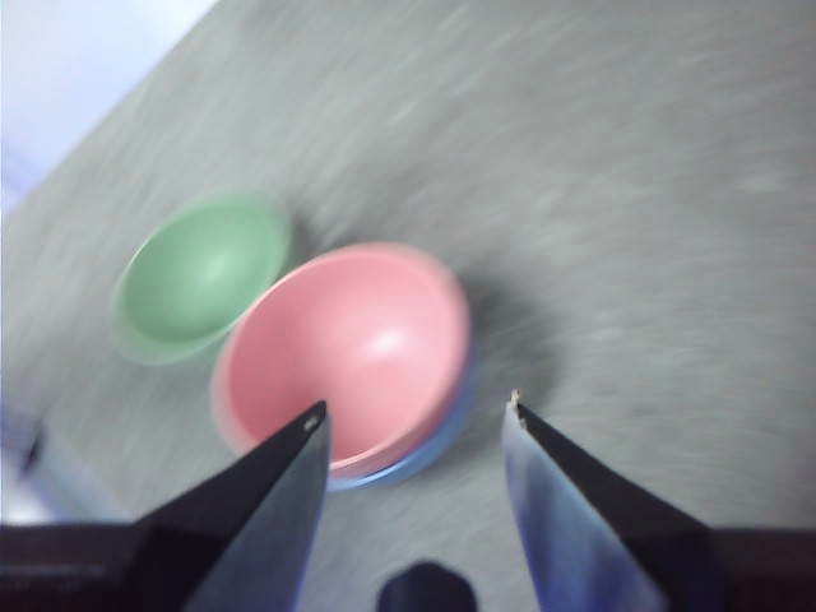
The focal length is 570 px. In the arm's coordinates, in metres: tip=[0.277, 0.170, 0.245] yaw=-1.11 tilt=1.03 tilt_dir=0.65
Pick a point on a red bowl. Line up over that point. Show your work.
Red bowl: pixel (343, 357)
Going straight down, the gripper lands at: (540, 592)
Error right in the picture ~ -0.112 m
Error up in the picture ~ 0.145 m
Picture right, in the arm's axes = (cos(yaw), sin(yaw)) = (cos(-1.11), sin(-1.11)) = (0.445, -0.896)
Picture up, in the arm's axes = (-sin(yaw), cos(yaw)) = (0.896, 0.445)
Move = error right * picture right + error up * picture up = -0.112 * (0.445, -0.896) + 0.145 * (0.896, 0.445) = (0.080, 0.165) m
New position = tip + move = (0.277, 0.170) + (0.080, 0.165) = (0.357, 0.335) m
Distance to move = sqrt(0.080**2 + 0.165**2) = 0.183 m
Already lined up (within 0.02 m)? 0.183 >= 0.02, so no
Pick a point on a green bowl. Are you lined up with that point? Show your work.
Green bowl: pixel (203, 274)
Going straight down, the gripper lands at: (540, 592)
Error right in the picture ~ -0.272 m
Error up in the picture ~ 0.275 m
Picture right, in the arm's axes = (cos(yaw), sin(yaw)) = (cos(-1.11), sin(-1.11)) = (0.445, -0.896)
Picture up, in the arm's axes = (-sin(yaw), cos(yaw)) = (0.896, 0.445)
Move = error right * picture right + error up * picture up = -0.272 * (0.445, -0.896) + 0.275 * (0.896, 0.445) = (0.125, 0.366) m
New position = tip + move = (0.277, 0.170) + (0.125, 0.366) = (0.402, 0.536) m
Distance to move = sqrt(0.125**2 + 0.366**2) = 0.387 m
Lined up (within 0.02 m)? 0.387 >= 0.02, so no
